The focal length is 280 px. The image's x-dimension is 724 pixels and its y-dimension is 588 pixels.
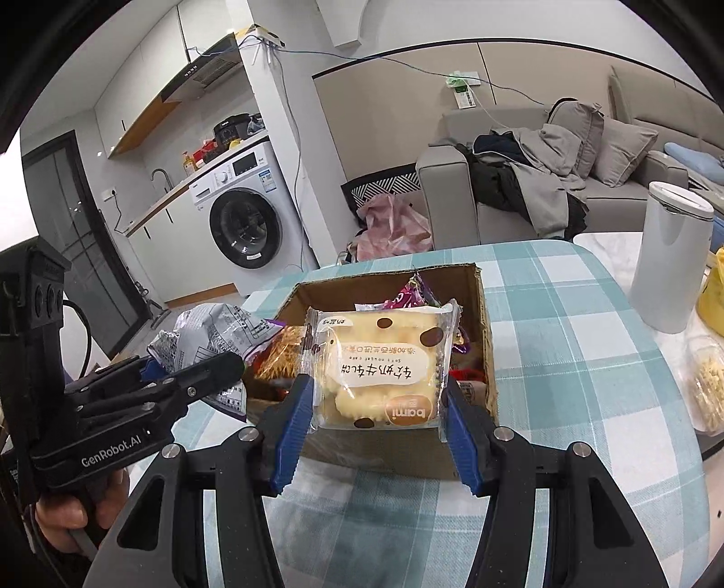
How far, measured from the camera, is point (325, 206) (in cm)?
152.5

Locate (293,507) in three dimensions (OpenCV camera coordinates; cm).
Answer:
(-7.9, 18.9, 21.4)

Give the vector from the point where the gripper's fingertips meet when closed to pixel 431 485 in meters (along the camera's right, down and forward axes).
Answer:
(0.048, 0.113, 0.076)

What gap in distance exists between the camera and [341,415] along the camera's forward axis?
114 mm

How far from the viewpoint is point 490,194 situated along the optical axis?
965 mm

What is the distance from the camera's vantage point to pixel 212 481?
60mm

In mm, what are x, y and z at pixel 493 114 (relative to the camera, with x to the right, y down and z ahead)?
(773, -1293, 1343)

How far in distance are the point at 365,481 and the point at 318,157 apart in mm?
1712

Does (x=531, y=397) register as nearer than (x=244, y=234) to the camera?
Yes

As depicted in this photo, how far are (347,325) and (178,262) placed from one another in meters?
2.441

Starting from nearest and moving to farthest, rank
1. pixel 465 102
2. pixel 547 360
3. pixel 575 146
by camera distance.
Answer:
1. pixel 547 360
2. pixel 575 146
3. pixel 465 102

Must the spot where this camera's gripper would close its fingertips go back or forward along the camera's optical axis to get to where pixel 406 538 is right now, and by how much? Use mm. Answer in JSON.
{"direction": "forward", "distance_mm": 42}

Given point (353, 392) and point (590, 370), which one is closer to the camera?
point (353, 392)

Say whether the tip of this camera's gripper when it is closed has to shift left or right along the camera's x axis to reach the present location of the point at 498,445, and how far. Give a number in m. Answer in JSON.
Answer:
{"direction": "right", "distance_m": 0.035}

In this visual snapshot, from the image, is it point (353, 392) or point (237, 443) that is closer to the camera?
point (237, 443)

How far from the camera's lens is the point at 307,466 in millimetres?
250

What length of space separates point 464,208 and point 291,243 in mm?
1002

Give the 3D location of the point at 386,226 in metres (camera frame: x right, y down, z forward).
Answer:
(0.076, -0.592, 1.827)

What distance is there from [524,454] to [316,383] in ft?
0.299

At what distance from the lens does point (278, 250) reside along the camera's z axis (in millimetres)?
1565

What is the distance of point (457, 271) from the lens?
25.8 cm

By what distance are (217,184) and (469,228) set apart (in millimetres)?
1420

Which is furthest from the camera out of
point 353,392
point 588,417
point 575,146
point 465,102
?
point 465,102

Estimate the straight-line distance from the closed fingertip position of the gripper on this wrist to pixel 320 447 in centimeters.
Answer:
12.2

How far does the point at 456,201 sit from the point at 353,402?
111.6 centimetres

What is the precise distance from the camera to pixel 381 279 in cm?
29.0

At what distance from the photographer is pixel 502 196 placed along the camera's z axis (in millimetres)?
949
